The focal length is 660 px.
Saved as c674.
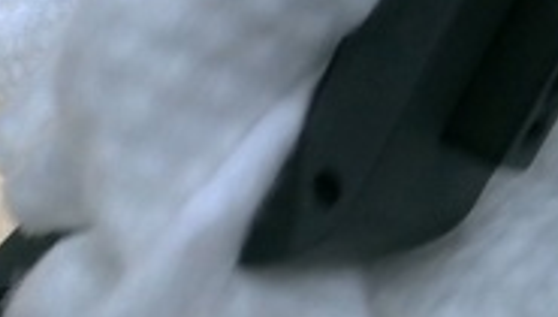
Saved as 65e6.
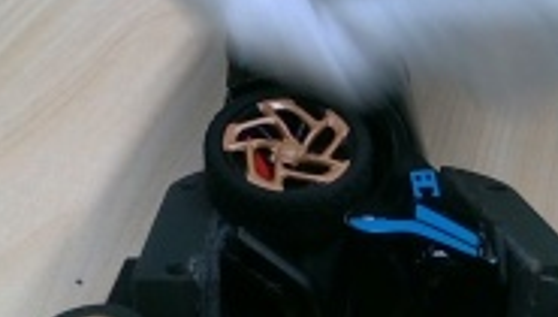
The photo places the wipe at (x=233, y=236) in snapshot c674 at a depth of 0.049 meters.
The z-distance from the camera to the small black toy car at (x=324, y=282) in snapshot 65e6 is 0.082 meters.
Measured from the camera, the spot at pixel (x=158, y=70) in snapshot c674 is 0.043 meters away.
